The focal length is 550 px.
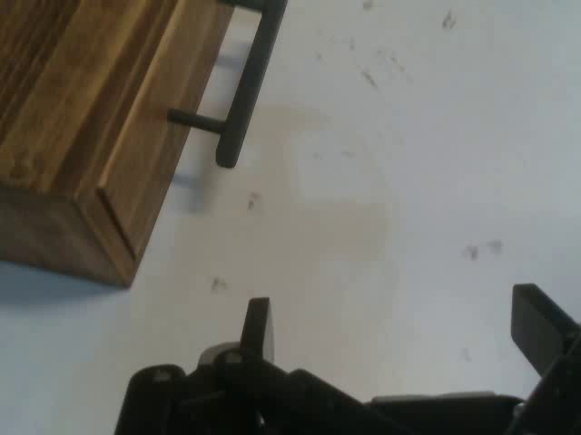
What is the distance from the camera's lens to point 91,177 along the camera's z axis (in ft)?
0.961

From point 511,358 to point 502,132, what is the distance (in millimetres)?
199

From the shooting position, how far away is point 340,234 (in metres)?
0.431

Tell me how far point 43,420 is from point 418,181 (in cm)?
32.7

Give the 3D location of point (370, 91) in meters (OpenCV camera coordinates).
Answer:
(0.072, -0.113, 0.497)

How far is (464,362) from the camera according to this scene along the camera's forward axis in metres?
0.394

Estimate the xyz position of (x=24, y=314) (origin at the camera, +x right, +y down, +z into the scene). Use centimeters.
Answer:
(-18.4, 6.8, 38.4)

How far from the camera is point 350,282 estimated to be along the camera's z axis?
0.414 meters

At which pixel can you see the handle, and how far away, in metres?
(247,82), 0.404 metres

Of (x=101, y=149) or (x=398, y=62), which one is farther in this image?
(x=398, y=62)

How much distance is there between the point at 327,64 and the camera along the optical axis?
50.7cm

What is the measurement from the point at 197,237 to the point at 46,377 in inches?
5.44

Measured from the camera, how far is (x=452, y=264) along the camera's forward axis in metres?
0.427

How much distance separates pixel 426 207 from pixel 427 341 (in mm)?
110

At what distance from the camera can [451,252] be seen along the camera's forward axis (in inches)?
16.98

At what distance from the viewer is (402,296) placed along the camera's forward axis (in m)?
0.412

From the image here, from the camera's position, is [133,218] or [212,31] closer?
[133,218]
